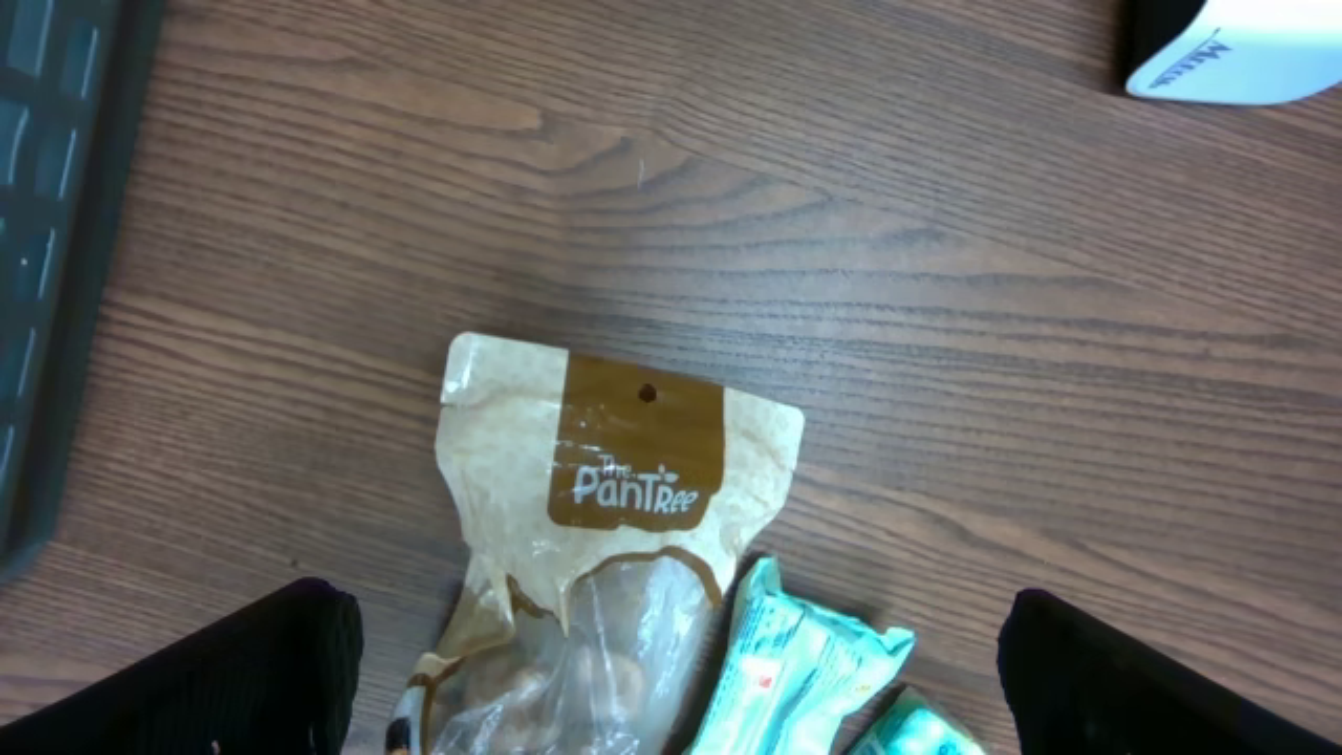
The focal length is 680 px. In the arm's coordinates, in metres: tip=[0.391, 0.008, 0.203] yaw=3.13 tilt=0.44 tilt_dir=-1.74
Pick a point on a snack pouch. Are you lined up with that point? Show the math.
Snack pouch: pixel (617, 462)
Where the gripper would land: (639, 462)
Offset right in the picture ≈ -0.008 m
Offset up in the picture ≈ 0.000 m
Picture right, in the arm's axes = (cos(yaw), sin(yaw)) = (cos(3.13), sin(3.13)) = (-1.000, 0.012)
Picture up, in the arm's axes = (-sin(yaw), cos(yaw)) = (-0.012, -1.000)
Move = offset right * picture right + offset up * picture up = -0.008 * (-1.000, 0.012) + 0.000 * (-0.012, -1.000) = (0.008, 0.000) m
New position = tip + move = (0.391, 0.008) + (0.008, 0.000) = (0.399, 0.008) m
Distance to move = sqrt(0.008^2 + 0.000^2) = 0.008 m
Lined up (within 0.02 m)? 0.008 < 0.02, so yes
